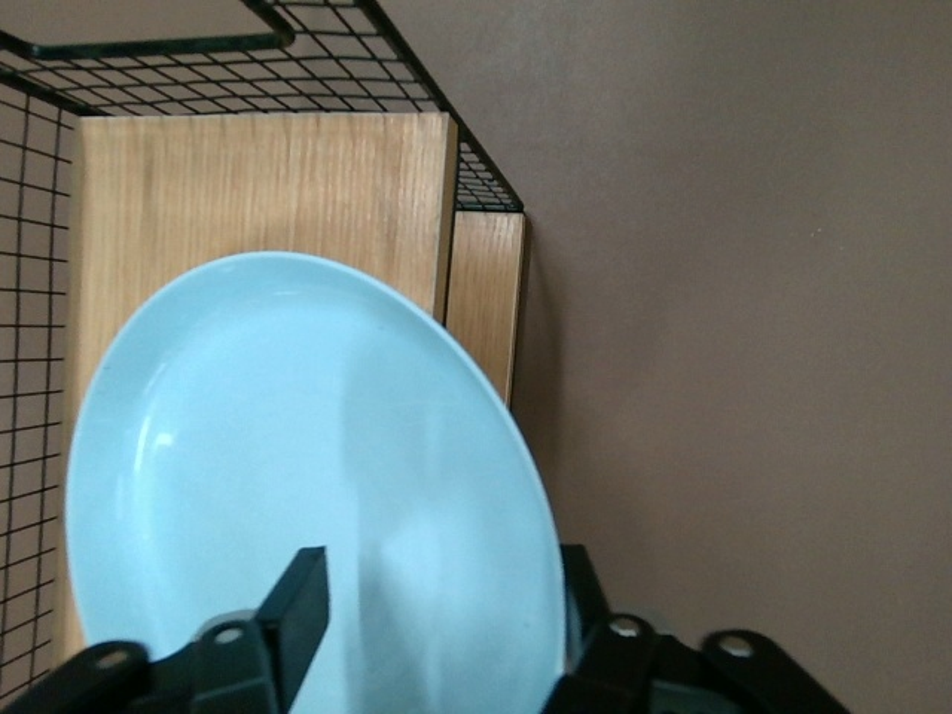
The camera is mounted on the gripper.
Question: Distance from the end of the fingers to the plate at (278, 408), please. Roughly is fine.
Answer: Distance is 7 centimeters.

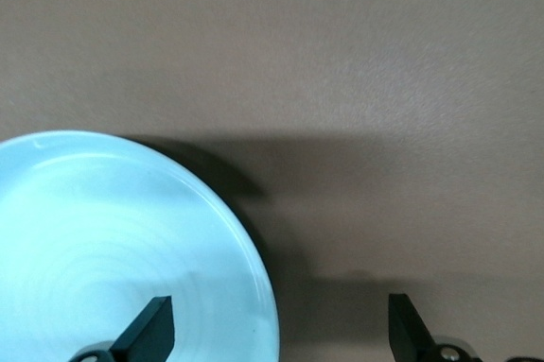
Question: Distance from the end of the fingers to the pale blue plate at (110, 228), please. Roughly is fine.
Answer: Distance is 9 centimeters.

